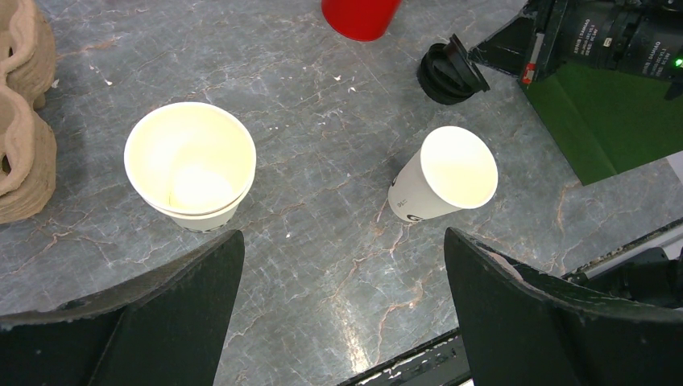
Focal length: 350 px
Relative to the camera, the spot at x=618, y=286 sits at a depth of 19.2 inches.
The estimated depth of the spot at x=478, y=18 from the camera is 23.9 inches.
Measured in 3D, the distance from the spot at x=204, y=97 to the spot at x=440, y=243 is 13.2 inches.
The photo places the spot at x=603, y=82 at a depth of 18.8 inches.
The estimated distance from the spot at x=618, y=286 to the spot at x=478, y=18 is 18.9 inches.
